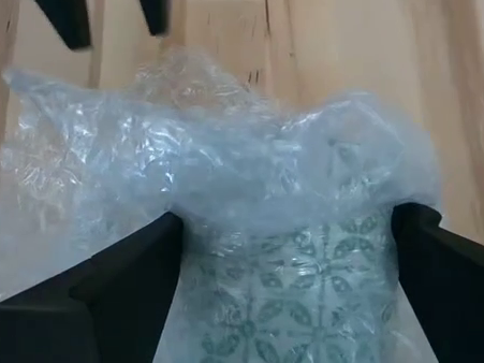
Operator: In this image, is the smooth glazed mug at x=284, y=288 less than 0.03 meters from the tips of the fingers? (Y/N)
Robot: Y
